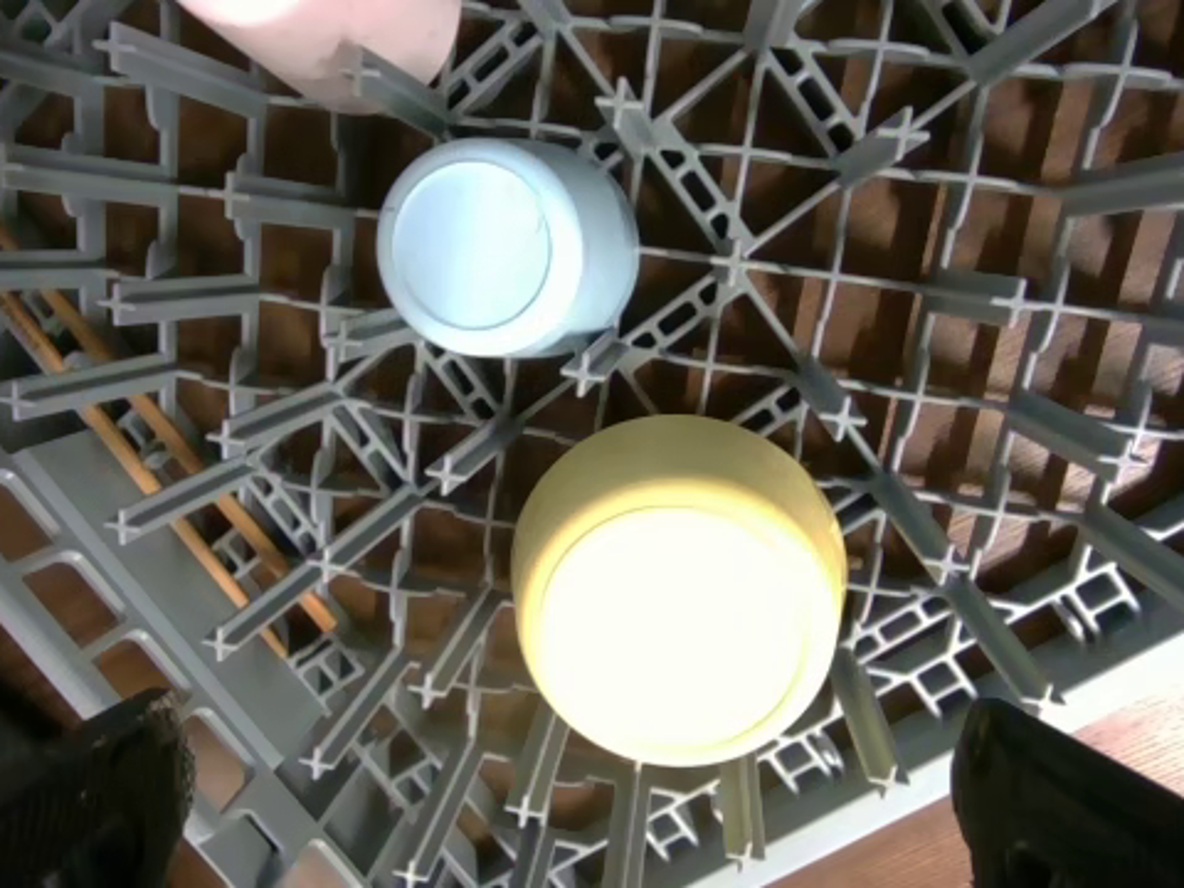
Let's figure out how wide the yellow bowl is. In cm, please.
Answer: I'd put it at 10.0 cm.
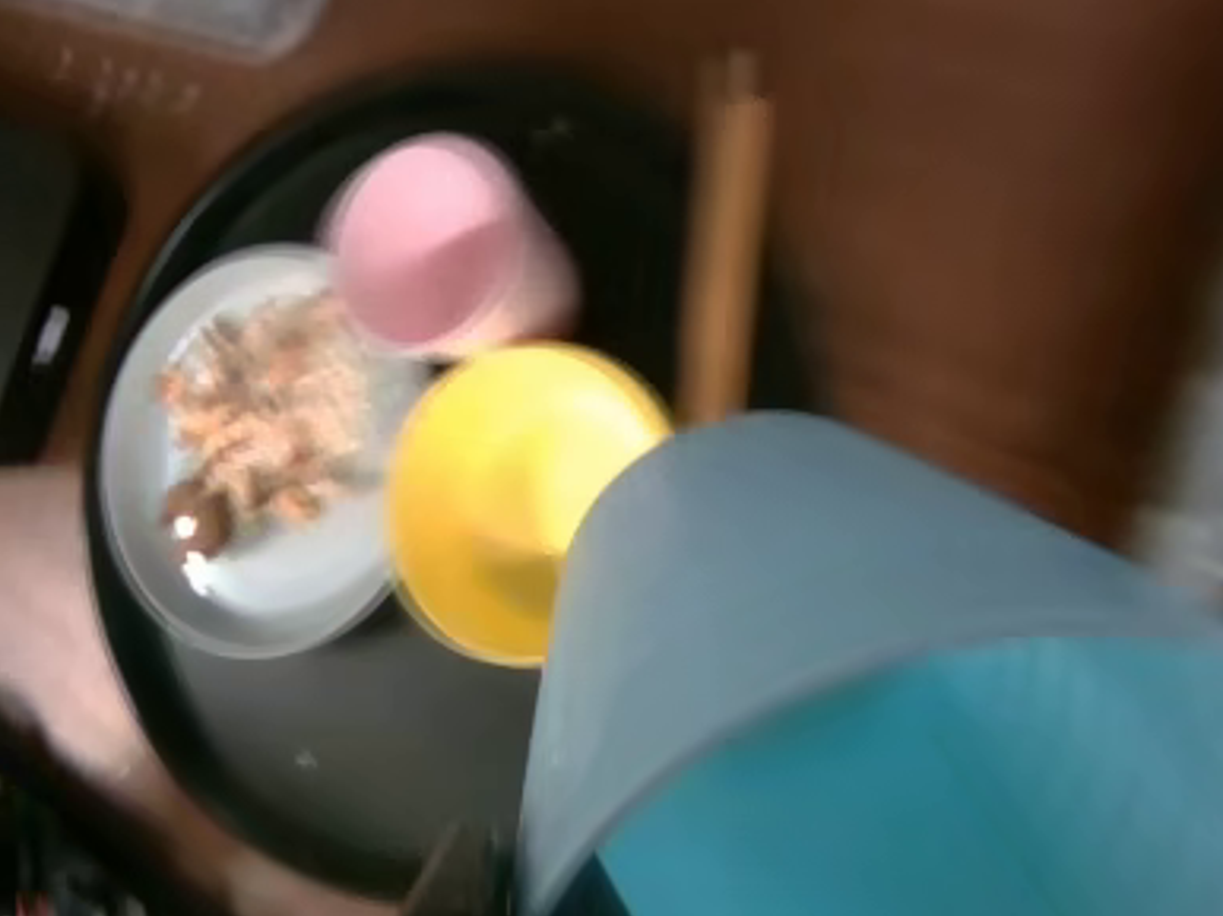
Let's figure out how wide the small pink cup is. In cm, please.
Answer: I'd put it at 7.9 cm.
